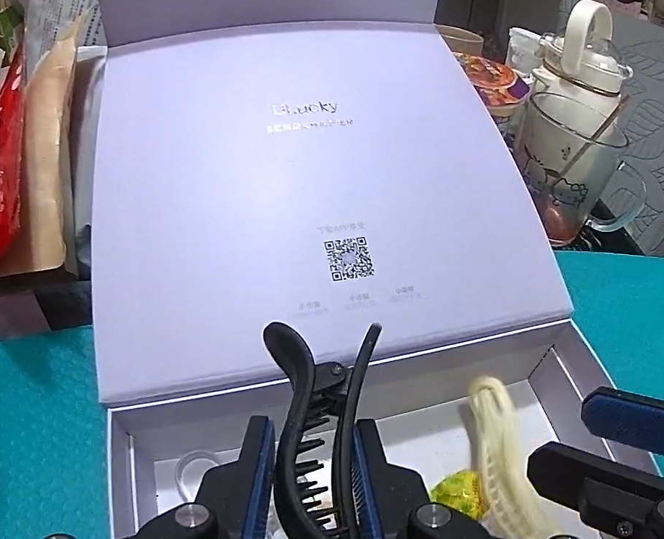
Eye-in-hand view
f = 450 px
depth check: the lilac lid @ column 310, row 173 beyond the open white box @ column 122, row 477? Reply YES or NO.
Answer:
YES
